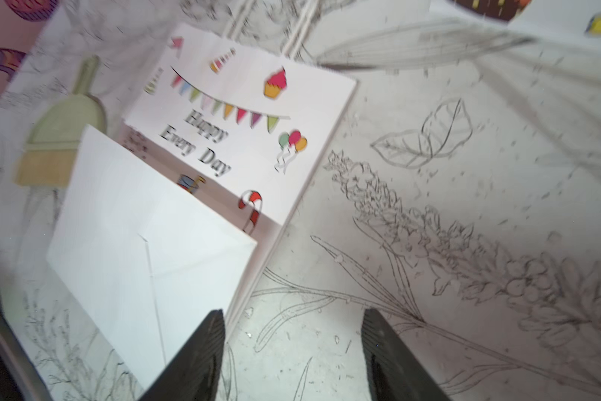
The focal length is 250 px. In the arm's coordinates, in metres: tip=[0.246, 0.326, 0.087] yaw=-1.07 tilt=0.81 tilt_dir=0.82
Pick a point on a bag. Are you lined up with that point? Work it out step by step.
Bag: at (234, 113)
Spot straight below the gripper: (331, 299)
Gap right in the picture ≈ -0.082 m
Gap up in the picture ≈ 0.143 m
Picture right, in the arm's axes = (cos(yaw), sin(yaw)) = (cos(-1.07), sin(-1.07)) = (0.480, -0.877)
Picture up, in the arm's axes = (-sin(yaw), cos(yaw)) = (0.877, 0.480)
Move = gap right · picture right + gap up · picture up = -0.082 · (0.480, -0.877) + 0.143 · (0.877, 0.480) = (0.086, 0.141) m
Target = tip + move = (0.246, 0.326) + (0.086, 0.141) = (0.332, 0.467) m
Length of the move = √(0.086² + 0.141²) = 0.165 m
Lined up (within 0.02 m)? 0.165 ≥ 0.02, so no
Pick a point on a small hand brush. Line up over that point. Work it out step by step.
Small hand brush: at (52, 142)
Spot straight below the gripper: (331, 299)
Gap right in the picture ≈ -0.318 m
Gap up in the picture ≈ 0.143 m
Picture right, in the arm's axes = (cos(yaw), sin(yaw)) = (cos(-1.07), sin(-1.07)) = (0.480, -0.877)
Picture up, in the arm's axes = (-sin(yaw), cos(yaw)) = (0.877, 0.480)
Move = gap right · picture right + gap up · picture up = -0.318 · (0.480, -0.877) + 0.143 · (0.877, 0.480) = (-0.027, 0.348) m
Target = tip + move = (0.246, 0.326) + (-0.027, 0.348) = (0.219, 0.674) m
Length of the move = √((-0.027)² + 0.348²) = 0.349 m
Lined up before moving (within 0.02 m)? 0.349 ≥ 0.02, so no
